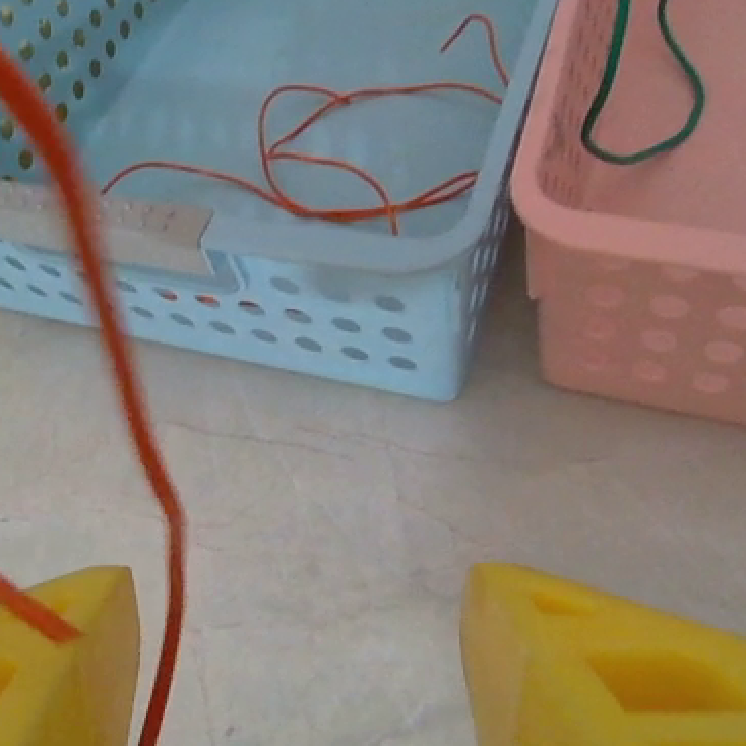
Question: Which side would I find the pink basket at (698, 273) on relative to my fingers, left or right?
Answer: right

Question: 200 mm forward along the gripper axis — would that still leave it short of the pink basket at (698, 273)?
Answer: no

